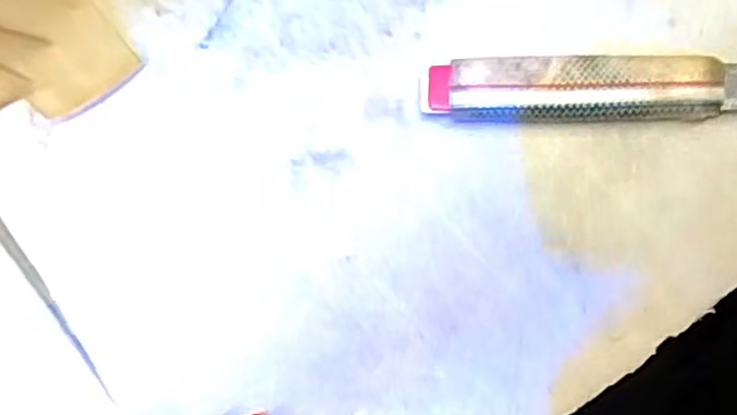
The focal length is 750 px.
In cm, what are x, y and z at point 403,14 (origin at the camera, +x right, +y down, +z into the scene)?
(1.6, -8.4, 33.1)

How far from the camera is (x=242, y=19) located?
13.36 inches

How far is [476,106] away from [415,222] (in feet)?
0.18

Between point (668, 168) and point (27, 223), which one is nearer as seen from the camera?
point (668, 168)

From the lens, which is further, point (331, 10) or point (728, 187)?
point (331, 10)

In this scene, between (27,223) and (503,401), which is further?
(27,223)

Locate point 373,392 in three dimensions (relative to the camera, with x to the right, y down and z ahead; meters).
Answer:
(0.003, 0.079, 0.320)

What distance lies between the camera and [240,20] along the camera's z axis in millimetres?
339

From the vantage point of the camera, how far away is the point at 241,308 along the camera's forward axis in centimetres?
33.3

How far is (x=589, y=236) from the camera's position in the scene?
31.2cm

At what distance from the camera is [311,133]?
0.33 m

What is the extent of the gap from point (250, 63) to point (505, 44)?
0.11 meters

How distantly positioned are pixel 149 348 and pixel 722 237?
0.819 ft

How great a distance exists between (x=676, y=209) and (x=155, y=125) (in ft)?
0.75

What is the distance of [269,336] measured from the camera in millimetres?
329

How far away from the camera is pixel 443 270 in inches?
12.61

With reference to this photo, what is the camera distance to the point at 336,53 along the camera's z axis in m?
0.33

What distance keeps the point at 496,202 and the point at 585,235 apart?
0.04 m

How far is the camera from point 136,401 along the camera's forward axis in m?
0.33

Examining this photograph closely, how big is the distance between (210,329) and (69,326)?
60mm

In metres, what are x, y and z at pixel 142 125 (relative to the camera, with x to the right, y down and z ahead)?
(-0.096, -0.035, 0.343)
